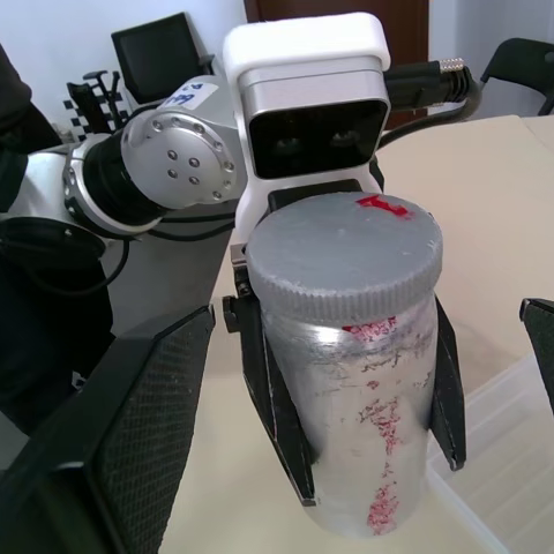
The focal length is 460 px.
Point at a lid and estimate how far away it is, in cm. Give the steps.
Pixel: (343, 259)
Edges: (247, 259), (441, 259)
Span in the image = 441 - 247 = 194 px
True span: about 4.2 cm
Distance = focal length * true span / span in the image = 460 * 4.2 / 194 = 10.0 cm
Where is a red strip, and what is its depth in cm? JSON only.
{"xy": [373, 201], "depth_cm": 12.1}
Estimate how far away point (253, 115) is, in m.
0.115
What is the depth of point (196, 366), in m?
0.088
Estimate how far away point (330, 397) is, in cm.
10.5
